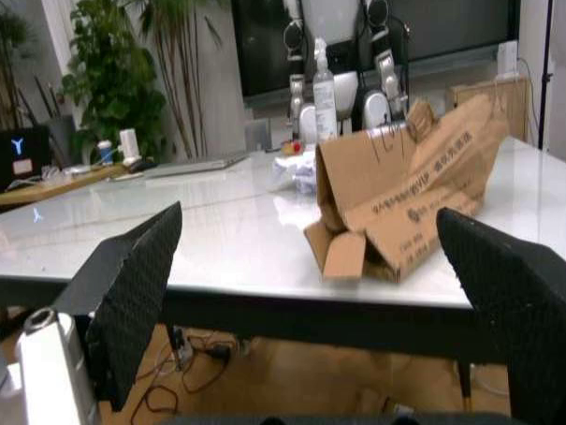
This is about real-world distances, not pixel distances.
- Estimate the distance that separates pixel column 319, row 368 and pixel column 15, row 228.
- about 3.8 ft
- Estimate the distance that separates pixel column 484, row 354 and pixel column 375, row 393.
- about 3.6 ft
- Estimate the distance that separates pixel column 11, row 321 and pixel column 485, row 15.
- about 11.2 ft
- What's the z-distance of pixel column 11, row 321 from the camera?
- about 6.6 ft
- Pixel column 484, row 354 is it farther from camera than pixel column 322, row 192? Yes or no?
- no
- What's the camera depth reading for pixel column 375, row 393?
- about 4.0 ft
